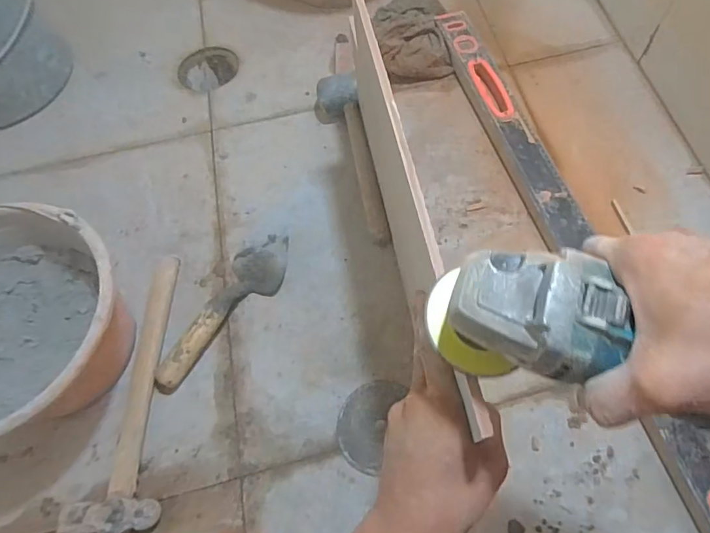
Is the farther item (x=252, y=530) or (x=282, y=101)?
(x=282, y=101)

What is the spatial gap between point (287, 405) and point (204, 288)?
0.650ft

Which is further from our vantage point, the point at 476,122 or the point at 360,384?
the point at 476,122

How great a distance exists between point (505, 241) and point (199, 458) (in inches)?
18.31

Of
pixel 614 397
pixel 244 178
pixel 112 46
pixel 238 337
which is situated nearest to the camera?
pixel 614 397

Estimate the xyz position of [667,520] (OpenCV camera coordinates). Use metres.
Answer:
(0.341, 0.270, 0.545)

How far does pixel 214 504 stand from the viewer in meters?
0.620

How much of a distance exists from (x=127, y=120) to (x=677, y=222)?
2.834ft

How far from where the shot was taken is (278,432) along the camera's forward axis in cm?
63.6

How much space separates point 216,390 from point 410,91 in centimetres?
52.4

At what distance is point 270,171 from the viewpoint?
0.773m

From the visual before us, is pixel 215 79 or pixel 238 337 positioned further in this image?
pixel 215 79

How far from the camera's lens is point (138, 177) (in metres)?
0.792

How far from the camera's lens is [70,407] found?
2.137 feet

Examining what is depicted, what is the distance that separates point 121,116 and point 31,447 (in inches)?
19.35

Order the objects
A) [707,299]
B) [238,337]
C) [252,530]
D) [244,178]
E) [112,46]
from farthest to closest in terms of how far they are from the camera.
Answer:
[112,46], [244,178], [238,337], [252,530], [707,299]

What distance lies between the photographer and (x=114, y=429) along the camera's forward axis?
667mm

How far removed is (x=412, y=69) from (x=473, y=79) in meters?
0.101

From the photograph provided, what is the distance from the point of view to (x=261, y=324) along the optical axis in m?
0.688

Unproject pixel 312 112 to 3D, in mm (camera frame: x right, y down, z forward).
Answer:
(-66, -257, 808)

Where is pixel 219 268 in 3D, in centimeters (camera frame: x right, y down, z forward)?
(-17.9, -0.4, 71.8)

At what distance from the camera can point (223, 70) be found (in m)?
0.915

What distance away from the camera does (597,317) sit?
0.802ft
